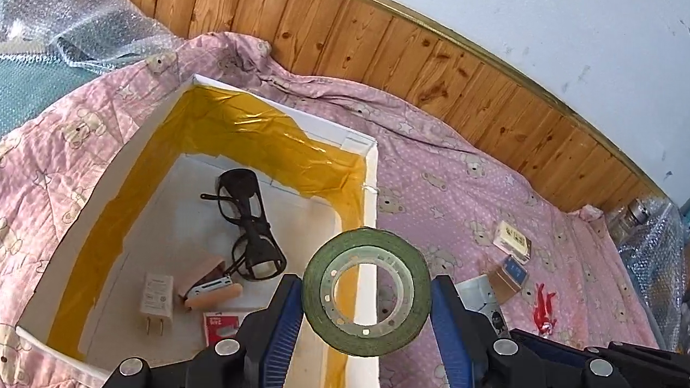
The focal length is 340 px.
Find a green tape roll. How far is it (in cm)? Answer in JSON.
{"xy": [364, 245], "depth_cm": 12.9}
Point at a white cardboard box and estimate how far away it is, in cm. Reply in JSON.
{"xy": [176, 228], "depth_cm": 31.3}
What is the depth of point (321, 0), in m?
0.510
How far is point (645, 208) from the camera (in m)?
0.625
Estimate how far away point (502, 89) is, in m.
0.600
